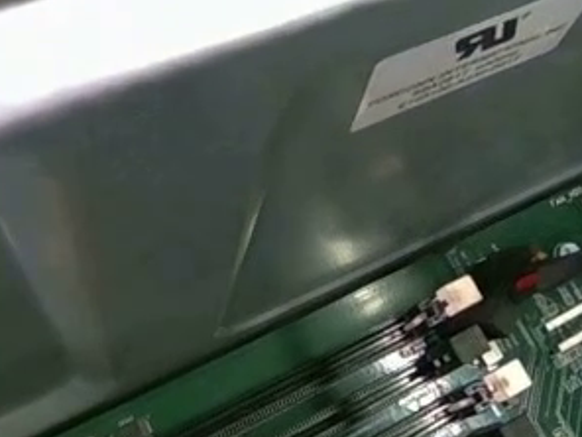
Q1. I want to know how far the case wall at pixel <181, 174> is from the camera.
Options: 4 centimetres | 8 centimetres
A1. 8 centimetres

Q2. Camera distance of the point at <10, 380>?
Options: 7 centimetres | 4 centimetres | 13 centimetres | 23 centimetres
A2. 13 centimetres

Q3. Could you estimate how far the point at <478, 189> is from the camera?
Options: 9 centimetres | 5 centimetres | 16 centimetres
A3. 16 centimetres

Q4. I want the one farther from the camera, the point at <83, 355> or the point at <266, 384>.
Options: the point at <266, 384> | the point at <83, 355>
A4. the point at <266, 384>

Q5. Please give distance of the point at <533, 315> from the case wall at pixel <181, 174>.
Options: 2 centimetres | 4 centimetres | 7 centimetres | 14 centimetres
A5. 14 centimetres

